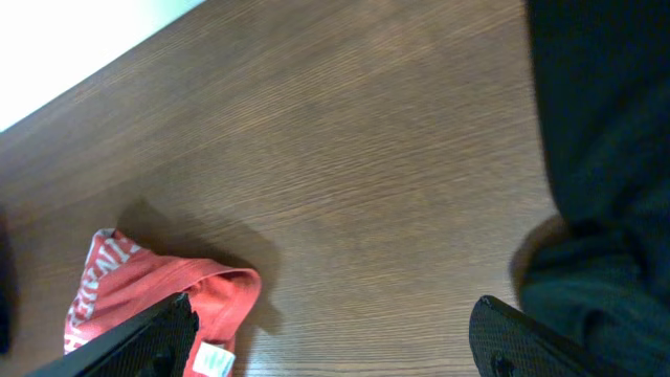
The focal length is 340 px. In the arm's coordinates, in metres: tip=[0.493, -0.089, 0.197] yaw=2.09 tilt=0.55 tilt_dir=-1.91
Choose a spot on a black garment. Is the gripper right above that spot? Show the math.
Black garment: at (597, 286)
Where the gripper would land: (424, 224)
Gap right in the image ≈ 0.115 m
Gap up in the image ≈ -0.033 m
Image right, in the arm's axes = (cos(yaw), sin(yaw)) = (cos(2.09), sin(2.09)) = (-0.496, 0.868)
Image up, in the arm's axes = (-sin(yaw), cos(yaw)) = (-0.868, -0.496)
Move = gap right · image right + gap up · image up = 0.115 · (-0.496, 0.868) + (-0.033) · (-0.868, -0.496) = (-0.028, 0.116) m
New position = tip + move = (0.493, -0.089) + (-0.028, 0.116) = (0.465, 0.027) m
Distance to move = √((-0.028)² + 0.116²) = 0.119 m
Lined up (within 0.02 m)? 0.119 ≥ 0.02, so no
